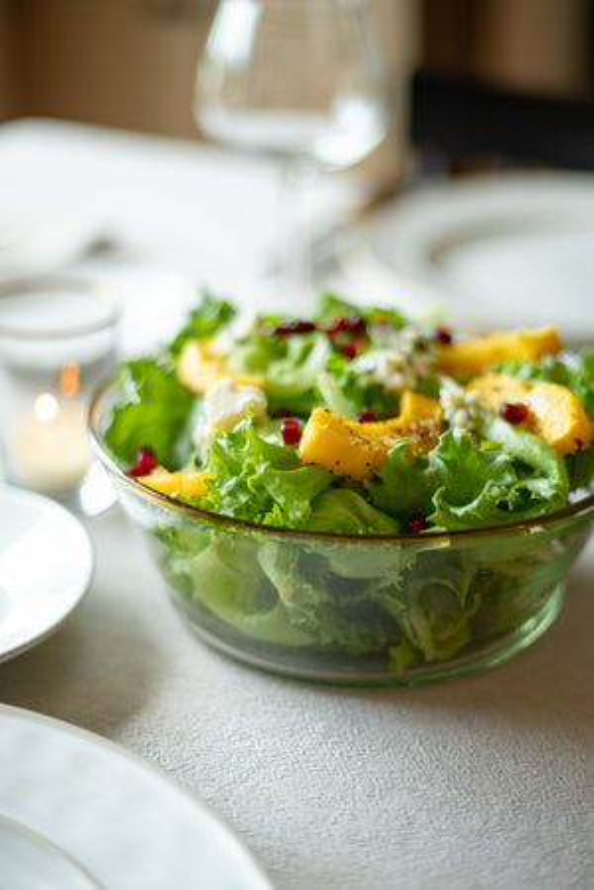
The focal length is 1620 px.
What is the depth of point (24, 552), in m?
0.696
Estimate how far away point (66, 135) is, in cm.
145.2
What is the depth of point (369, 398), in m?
0.710
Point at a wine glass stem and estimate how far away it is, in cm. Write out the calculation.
Position in the image: (296, 232)
Edge pixels: (296, 159), (296, 311)
Size in the image = 311 − 159 = 152 px
Real size ≈ 9.9 cm
Distance = focal length × real size ÷ size in the image = 1620 × 9.9 ÷ 152 = 105.5 cm
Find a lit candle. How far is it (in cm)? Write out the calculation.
Position in the image: (50, 445)
Edge pixels: (42, 489), (56, 398)
Size in the image = √((56 − 42)² + (489 − 398)²) = 92 px
Real size ≈ 4.5 cm
Distance = focal length × real size ÷ size in the image = 1620 × 4.5 ÷ 92 = 79.2 cm
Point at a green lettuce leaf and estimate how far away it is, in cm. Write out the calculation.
Position in the image: (149, 412)
Edge pixels: (131, 461), (157, 360)
Size in the image = √((157 − 131)² + (461 − 360)²) = 104 px
Real size ≈ 4.8 cm
Distance = focal length × real size ÷ size in the image = 1620 × 4.8 ÷ 104 = 74.8 cm
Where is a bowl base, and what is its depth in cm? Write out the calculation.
Position in the image: (367, 667)
Edge pixels: (200, 639), (541, 635)
Size in the image = √((541 − 200)² + (639 − 635)²) = 341 px
Real size ≈ 13.9 cm
Distance = focal length × real size ÷ size in the image = 1620 × 13.9 ÷ 341 = 66.0 cm
